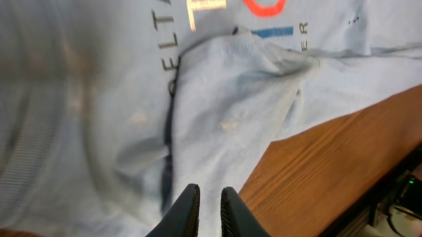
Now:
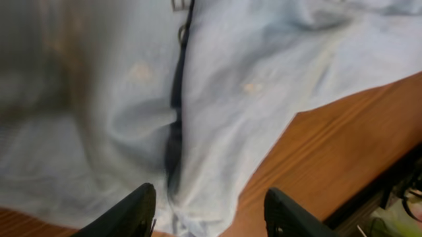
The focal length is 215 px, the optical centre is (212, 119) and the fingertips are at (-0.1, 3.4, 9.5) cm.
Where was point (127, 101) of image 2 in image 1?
[128, 141]
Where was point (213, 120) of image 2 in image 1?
[198, 154]
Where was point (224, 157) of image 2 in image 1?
[209, 183]
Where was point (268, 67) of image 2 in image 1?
[242, 108]
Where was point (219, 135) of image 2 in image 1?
[204, 165]
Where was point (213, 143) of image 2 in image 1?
[198, 172]
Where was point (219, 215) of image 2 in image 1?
[207, 234]
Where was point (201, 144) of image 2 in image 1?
[188, 173]
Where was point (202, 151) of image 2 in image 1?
[189, 179]
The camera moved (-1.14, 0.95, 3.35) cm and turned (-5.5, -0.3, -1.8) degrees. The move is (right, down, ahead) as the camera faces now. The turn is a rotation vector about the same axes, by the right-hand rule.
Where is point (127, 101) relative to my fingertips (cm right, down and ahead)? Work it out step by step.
In image 1: (128, 141)
Lens distortion: small
Corrected for the turn = (128, 141) rotated by (5.5, 0.3, 1.8) degrees = (129, 118)
Shift in y = 118 − 101 = 17 px
Pixels from centre = 118 − 119 = -1 px
Depth = (focal length × move down − pixels from centre × move ahead) / shift = (215 × 0.95 − (-1) × 3.35) / 17 = (204.25 − (-3.35)) / 17 = 207.6 / 17 = 12.2 cm
Right of the camera = (x − centre x) × depth / focal length = (127 − 212) × 12.2 / 215 = -4.8 cm
Down from the camera = (y − centre y) × depth / focal length = (101 − 119) × 12.2 / 215 = -1.0 cm
Offset = (right, down, depth) − fingertips = (-4.8, -1.0, 12.2) − (-0.1, 3.4, 9.5) = (-4.7, -4.4, 2.7) cm
Is that point where the fingertips would close? no
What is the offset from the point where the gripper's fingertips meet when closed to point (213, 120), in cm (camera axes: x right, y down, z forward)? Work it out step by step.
In image 1: (198, 154)
Lens distortion: small, but the parallax is too slight for a reliable depth
Estimated depth ≈ 14.4 cm
Right of the camera = (x − centre x) × depth / focal length = (213 − 212) × 14.4 / 215 = 0.1 cm
Down from the camera = (y − centre y) × depth / focal length = (120 − 119) × 14.4 / 215 = 0.1 cm
Offset = (right, down, depth) − fingertips = (0.1, 0.1, 14.4) − (-0.1, 3.4, 9.5) = (0.2, -3.3, 4.9) cm
Is that point where the fingertips would close? no
